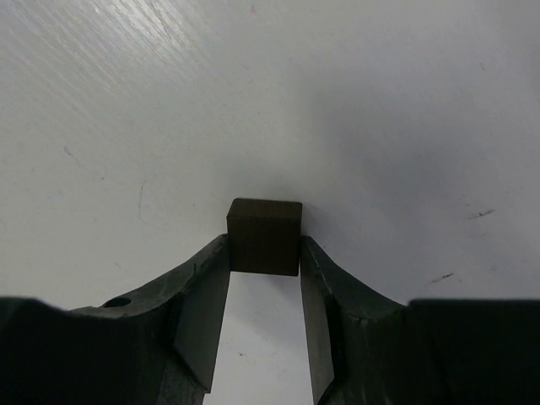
### How far does the camera sit from the small dark brown block? Answer in a sentence.
The depth of the small dark brown block is 133mm.

### Set the gripper width for the small dark brown block: how wide is it? Answer in a sentence.
For the small dark brown block, the width is 29mm.

